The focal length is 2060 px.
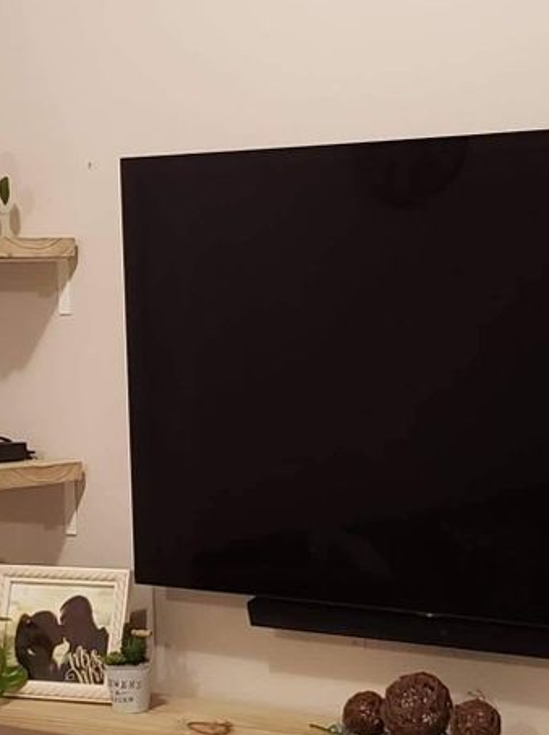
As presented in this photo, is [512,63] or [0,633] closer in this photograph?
[512,63]

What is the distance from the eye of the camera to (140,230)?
3.79 m

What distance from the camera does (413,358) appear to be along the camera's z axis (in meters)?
3.41

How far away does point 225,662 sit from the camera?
3864mm

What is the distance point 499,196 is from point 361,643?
88cm

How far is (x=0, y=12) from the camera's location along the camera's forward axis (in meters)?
4.18

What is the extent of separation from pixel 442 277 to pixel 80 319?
97 cm

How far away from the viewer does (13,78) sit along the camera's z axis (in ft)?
13.7

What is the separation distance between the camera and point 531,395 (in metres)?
3.26

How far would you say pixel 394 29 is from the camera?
141 inches

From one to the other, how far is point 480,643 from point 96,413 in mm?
1021

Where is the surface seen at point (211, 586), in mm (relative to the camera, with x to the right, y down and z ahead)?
(-115, 400, 3743)

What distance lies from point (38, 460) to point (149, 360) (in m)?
0.46

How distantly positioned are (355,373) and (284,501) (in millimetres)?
282

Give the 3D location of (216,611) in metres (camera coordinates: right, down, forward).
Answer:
(-0.11, 0.46, 3.88)

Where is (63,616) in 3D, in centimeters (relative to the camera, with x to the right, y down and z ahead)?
(-41, 48, 397)

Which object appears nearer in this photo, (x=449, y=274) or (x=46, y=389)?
(x=449, y=274)

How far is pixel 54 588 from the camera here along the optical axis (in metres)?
3.99

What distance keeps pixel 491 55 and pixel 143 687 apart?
130cm

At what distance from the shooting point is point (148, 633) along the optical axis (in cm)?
391
